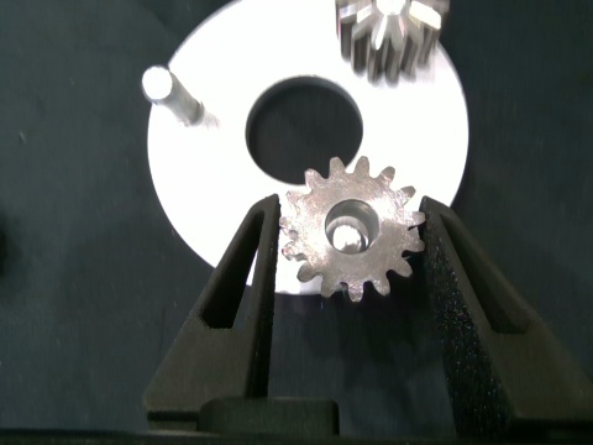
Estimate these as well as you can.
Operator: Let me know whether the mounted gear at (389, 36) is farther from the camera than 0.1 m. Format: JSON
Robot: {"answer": true}
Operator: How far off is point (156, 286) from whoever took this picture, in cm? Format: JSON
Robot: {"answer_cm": 17.7}
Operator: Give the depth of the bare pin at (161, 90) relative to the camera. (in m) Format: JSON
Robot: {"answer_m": 0.154}
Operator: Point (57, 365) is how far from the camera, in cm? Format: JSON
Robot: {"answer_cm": 17.6}
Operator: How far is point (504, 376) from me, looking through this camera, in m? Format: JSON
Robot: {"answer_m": 0.067}
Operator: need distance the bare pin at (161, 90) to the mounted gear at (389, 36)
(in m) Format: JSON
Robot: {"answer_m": 0.088}
